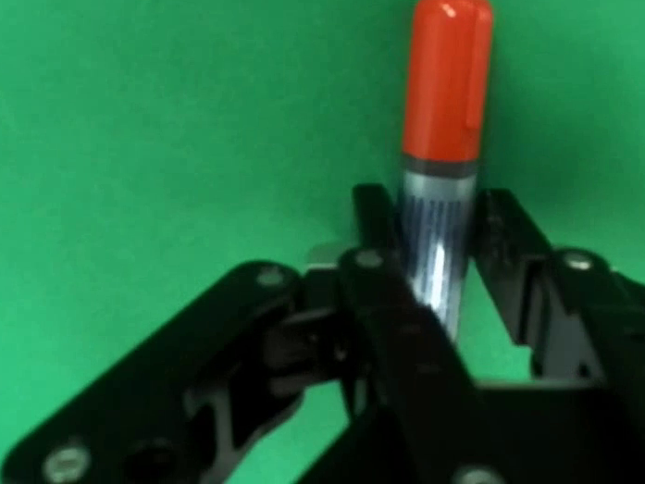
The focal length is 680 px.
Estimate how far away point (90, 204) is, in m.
0.169
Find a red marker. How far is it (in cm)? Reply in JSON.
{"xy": [454, 15], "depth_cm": 14.4}
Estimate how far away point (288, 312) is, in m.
0.117
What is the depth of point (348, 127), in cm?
16.6
